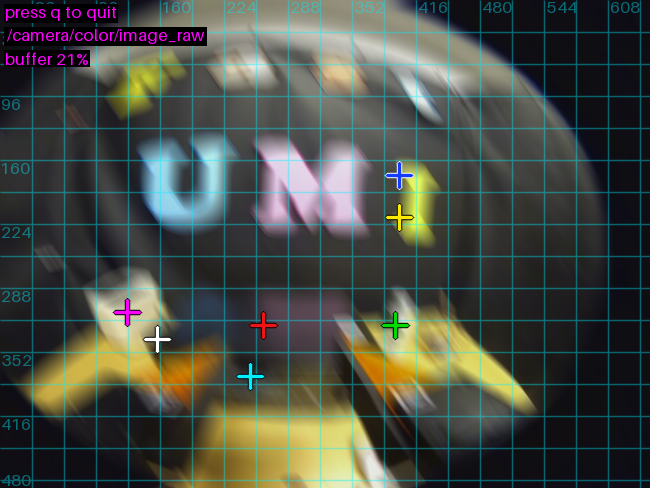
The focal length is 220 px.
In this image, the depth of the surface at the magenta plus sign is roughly 0.339 m.
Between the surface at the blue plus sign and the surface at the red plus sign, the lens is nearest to the surface at the red plus sign.
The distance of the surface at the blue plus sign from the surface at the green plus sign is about 0.629 m.
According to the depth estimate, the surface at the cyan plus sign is 0.210 m from the camera.
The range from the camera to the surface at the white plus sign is 0.208 m.
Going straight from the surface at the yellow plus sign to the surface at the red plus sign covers 0.691 m.
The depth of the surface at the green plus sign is 0.452 m.
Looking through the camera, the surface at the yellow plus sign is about 0.820 m away.
